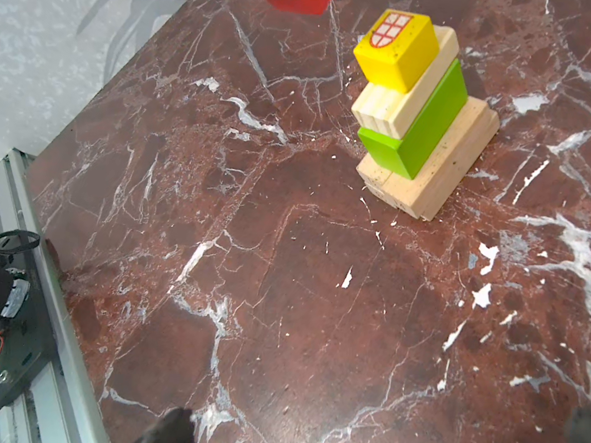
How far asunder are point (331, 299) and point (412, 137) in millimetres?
107

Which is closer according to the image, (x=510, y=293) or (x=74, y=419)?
(x=510, y=293)

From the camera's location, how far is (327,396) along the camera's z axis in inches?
8.37

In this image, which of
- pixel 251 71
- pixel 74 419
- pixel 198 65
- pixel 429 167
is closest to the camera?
pixel 429 167

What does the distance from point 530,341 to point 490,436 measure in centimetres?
4.5

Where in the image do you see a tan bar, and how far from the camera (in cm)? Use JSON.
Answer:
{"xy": [438, 183], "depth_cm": 20.7}

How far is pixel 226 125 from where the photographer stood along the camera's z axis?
0.39m

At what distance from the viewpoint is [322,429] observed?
207 millimetres

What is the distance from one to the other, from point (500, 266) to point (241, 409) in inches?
6.76

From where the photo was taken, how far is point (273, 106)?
36.4cm

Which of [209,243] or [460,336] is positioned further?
[209,243]

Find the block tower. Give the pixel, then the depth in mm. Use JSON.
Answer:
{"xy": [419, 119], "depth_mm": 186}

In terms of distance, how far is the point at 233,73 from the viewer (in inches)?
17.09

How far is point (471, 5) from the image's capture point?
0.28 meters

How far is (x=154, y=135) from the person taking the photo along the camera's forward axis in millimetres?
460

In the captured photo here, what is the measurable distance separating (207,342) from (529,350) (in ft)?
0.68

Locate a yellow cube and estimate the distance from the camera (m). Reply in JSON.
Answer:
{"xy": [396, 50], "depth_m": 0.165}

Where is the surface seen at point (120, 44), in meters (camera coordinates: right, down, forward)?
(-0.271, -0.268, 0.673)

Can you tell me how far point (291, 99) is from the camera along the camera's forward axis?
355mm

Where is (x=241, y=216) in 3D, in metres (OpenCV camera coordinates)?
(-0.040, -0.004, 0.319)
